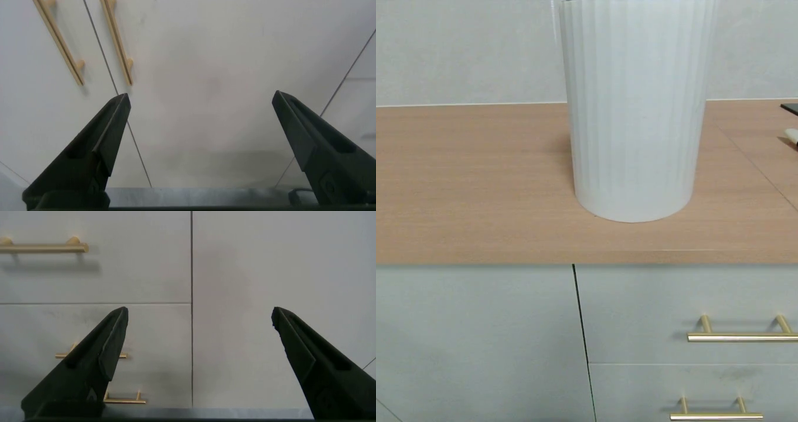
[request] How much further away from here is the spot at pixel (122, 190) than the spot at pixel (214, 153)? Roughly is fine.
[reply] approx. 29 cm
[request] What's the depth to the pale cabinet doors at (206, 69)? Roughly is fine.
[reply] approx. 28 cm
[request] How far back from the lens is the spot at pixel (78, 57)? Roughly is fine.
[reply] approx. 27 cm
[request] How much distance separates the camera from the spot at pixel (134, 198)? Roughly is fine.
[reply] approx. 72 cm
